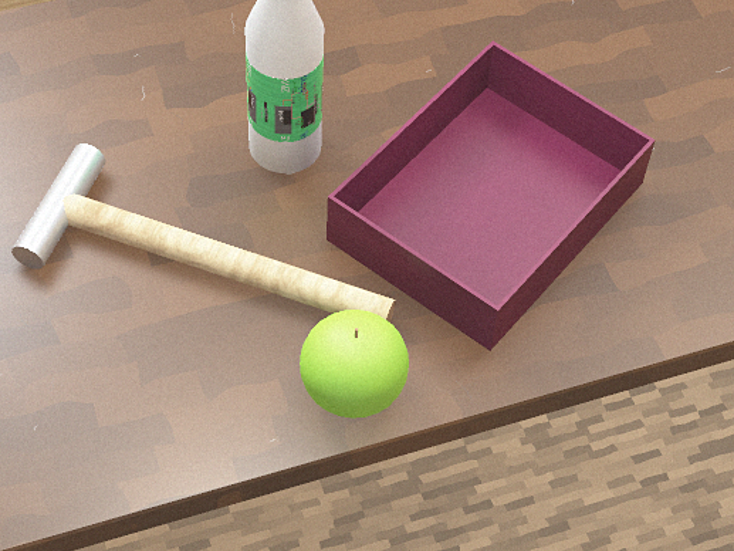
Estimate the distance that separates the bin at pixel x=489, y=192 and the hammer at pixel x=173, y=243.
Estimated: 0.9 feet.
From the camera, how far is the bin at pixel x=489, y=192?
Estimated at 4.3 feet.
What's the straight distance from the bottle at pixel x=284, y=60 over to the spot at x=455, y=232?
Best guess: 0.7 feet.
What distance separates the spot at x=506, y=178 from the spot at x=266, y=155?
About 0.7 feet, straight-line.
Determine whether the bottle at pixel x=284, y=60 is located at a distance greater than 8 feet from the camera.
no
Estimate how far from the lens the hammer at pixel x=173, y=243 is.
It's roughly 4.1 feet from the lens.
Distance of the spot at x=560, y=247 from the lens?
Approximately 4.0 feet.
